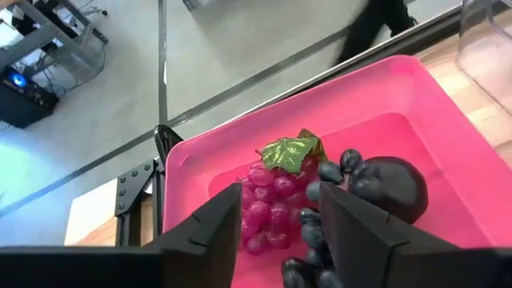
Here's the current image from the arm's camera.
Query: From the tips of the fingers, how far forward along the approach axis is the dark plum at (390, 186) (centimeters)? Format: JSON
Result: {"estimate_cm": 7.2}
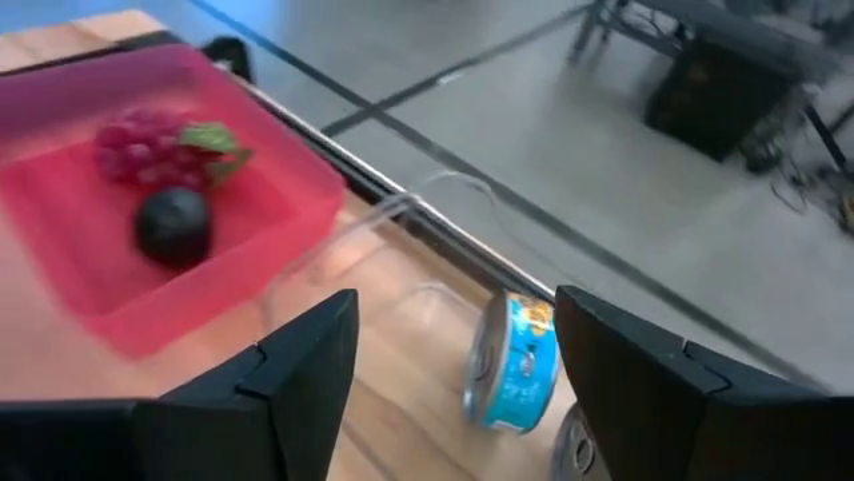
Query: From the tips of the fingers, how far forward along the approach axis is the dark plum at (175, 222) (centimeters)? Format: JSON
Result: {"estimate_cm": 18.8}
